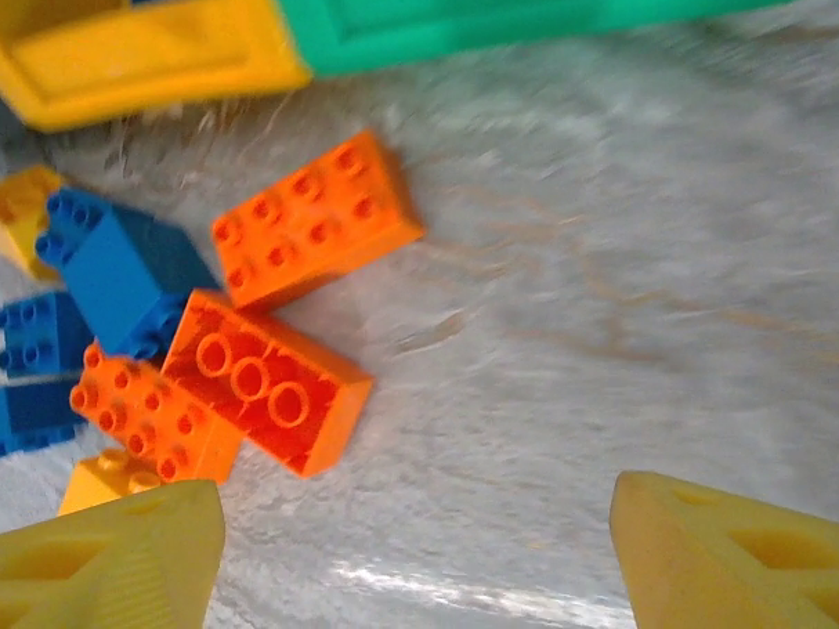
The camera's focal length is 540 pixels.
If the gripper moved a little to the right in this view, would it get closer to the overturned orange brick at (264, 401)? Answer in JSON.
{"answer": "no"}

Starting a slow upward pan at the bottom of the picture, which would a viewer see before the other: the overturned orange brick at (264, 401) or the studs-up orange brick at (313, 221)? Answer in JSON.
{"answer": "the overturned orange brick"}

